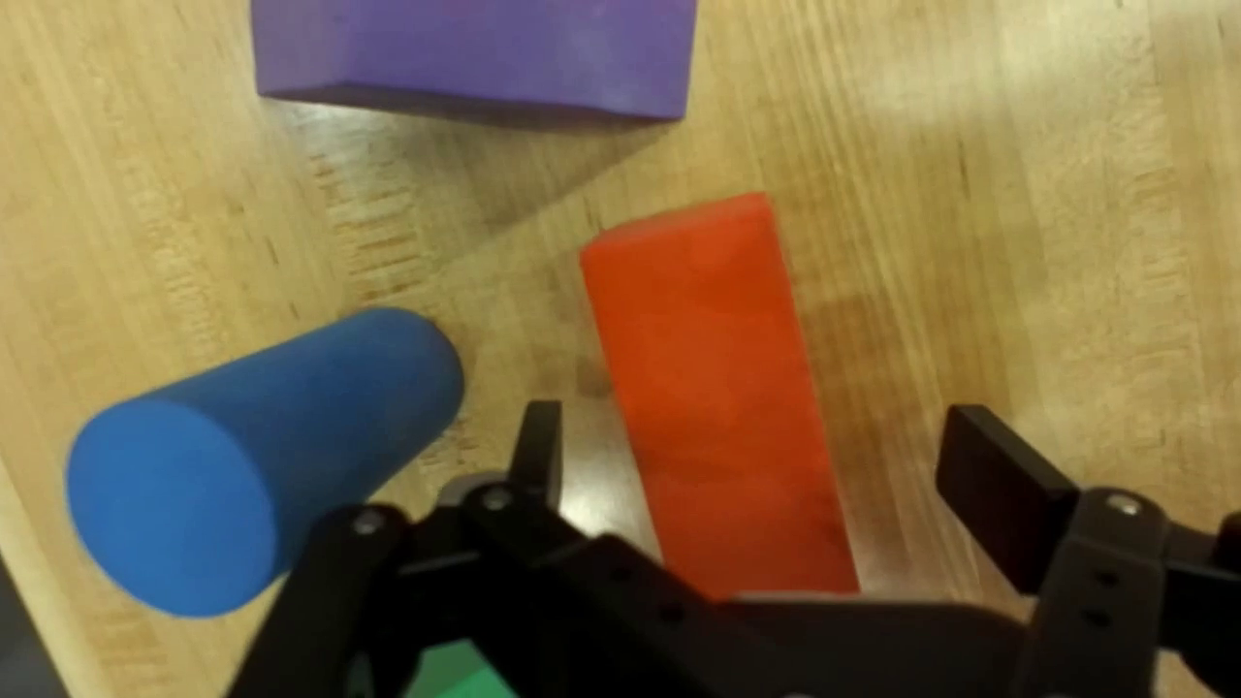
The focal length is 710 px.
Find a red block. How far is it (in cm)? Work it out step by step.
Pixel: (717, 387)
Edges: (627, 434), (814, 389)
Size in pixels = √((814 − 627)² + (434 − 389)²) = 192 px
Physical size ≈ 3.6 cm
Distance from the camera = focal length × physical size / size in pixels = 710 × 3.6 / 192 = 13.3 cm
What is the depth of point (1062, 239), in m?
0.153
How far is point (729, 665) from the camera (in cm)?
7.3
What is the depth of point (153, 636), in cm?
22.6
